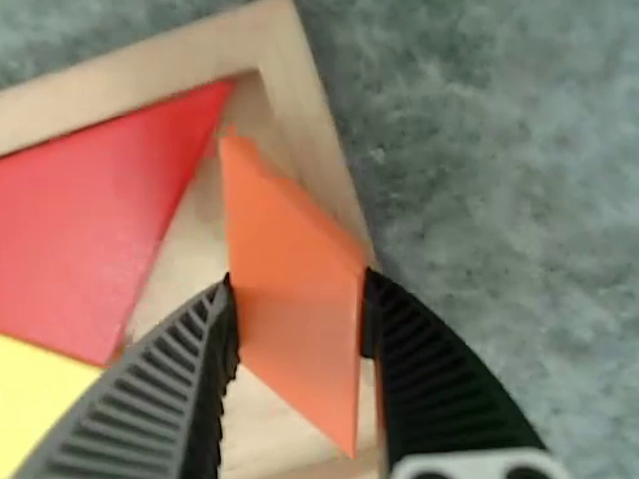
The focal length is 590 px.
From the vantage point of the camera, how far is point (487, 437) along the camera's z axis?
85 millimetres

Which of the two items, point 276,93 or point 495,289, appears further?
point 495,289

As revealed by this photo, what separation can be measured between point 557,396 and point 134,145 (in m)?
0.12

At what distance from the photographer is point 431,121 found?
0.411ft

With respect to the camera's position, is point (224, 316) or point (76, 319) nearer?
point (224, 316)

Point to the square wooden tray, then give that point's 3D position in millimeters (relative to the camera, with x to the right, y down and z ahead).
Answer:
(290, 42), at (-5, -37, 109)

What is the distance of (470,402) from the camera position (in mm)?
91

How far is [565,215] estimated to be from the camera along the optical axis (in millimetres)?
136

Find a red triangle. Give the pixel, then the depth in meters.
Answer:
(48, 227), 0.123 meters

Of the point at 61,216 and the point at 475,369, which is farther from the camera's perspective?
the point at 61,216

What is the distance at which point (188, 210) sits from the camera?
0.424 feet

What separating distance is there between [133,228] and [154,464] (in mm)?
57

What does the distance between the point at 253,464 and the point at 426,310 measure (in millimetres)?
74

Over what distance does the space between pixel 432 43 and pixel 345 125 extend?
0.078 ft

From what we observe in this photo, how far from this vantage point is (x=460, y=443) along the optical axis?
3.31 inches

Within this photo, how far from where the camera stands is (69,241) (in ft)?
0.41

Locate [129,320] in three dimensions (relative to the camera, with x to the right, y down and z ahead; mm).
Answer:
(-46, 20, 143)

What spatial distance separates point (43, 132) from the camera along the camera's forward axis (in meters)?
0.12

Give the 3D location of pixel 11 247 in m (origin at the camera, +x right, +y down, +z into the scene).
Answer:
(-0.066, 0.002, 0.125)

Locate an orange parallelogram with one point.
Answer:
(288, 260)
